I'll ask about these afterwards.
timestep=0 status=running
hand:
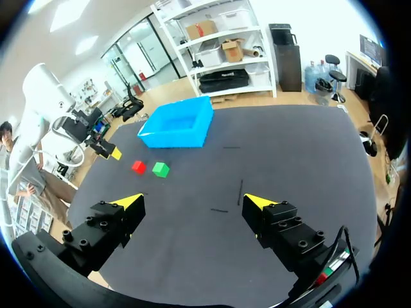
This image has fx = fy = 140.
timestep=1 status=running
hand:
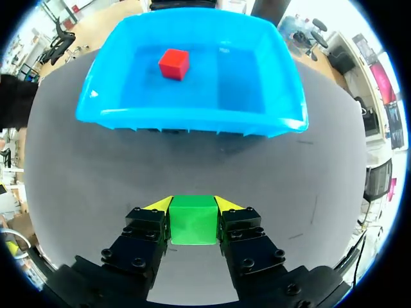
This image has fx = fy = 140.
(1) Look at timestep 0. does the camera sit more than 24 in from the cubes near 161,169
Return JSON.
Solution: {"result": false}
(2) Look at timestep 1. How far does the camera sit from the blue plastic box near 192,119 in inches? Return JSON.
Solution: {"result_in": 3.7}
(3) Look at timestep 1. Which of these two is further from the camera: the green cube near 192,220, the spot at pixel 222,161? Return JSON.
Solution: {"result": "spot at pixel 222,161"}
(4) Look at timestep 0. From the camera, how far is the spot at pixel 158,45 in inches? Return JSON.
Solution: {"result_in": 108.8}
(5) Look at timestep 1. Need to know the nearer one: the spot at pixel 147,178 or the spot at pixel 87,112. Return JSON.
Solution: {"result": "spot at pixel 87,112"}
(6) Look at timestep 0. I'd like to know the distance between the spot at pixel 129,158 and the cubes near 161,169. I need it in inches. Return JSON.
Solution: {"result_in": 9.3}
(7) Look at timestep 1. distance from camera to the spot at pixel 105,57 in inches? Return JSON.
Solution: {"result_in": 4.2}
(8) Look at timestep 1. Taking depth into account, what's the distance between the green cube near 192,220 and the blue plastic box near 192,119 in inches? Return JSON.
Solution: {"result_in": 2.8}
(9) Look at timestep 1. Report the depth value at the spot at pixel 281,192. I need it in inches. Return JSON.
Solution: {"result_in": 6.2}
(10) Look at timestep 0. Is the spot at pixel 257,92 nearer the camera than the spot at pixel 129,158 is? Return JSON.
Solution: {"result": false}
